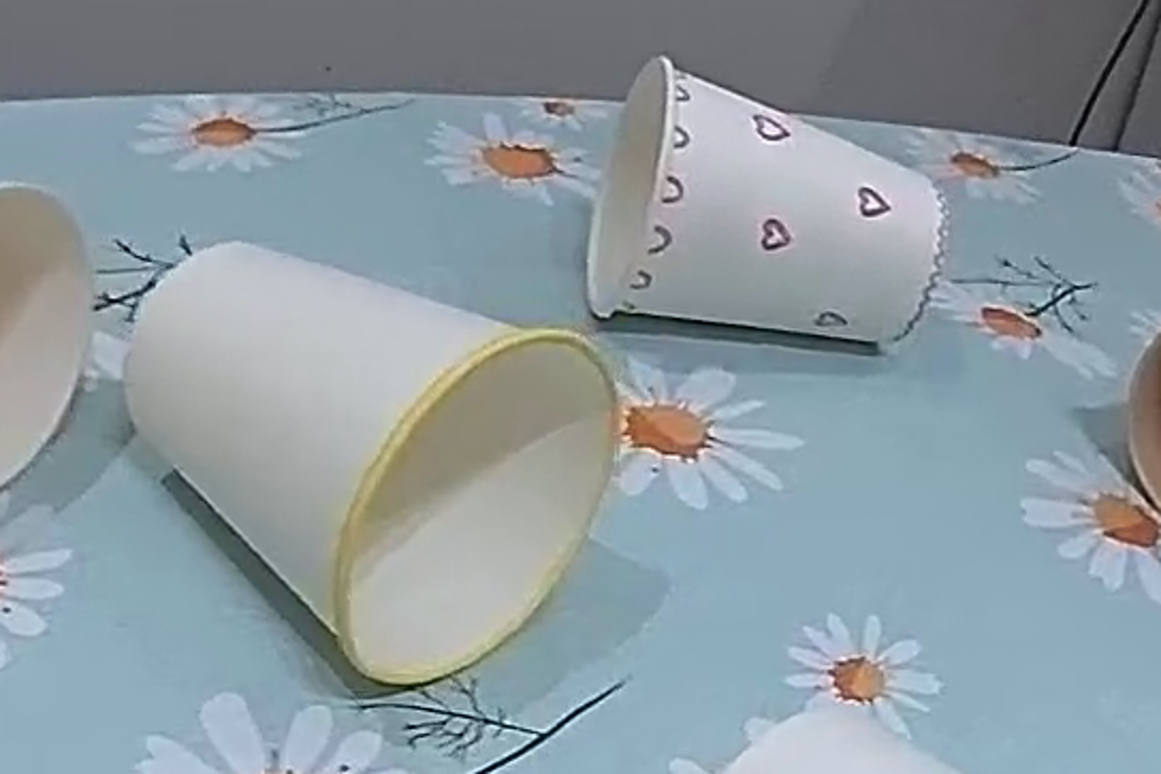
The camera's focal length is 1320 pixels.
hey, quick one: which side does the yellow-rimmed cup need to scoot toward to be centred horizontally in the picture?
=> right
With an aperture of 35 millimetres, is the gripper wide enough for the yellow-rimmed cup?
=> no
